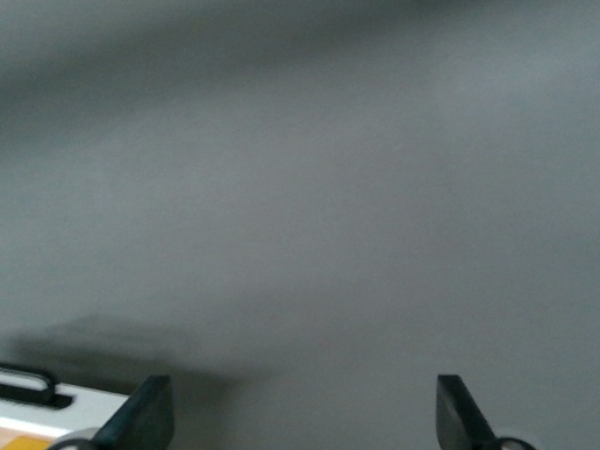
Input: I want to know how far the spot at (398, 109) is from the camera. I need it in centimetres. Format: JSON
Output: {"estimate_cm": 53.3}
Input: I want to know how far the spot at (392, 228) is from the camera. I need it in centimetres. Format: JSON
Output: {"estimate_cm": 56.0}
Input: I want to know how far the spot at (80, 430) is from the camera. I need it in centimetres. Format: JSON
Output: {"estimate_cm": 47.1}
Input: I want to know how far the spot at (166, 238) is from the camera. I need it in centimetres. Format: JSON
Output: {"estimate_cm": 60.5}
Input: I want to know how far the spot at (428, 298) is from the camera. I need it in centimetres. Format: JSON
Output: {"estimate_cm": 57.0}
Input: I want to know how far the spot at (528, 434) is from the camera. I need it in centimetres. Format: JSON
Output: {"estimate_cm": 58.2}
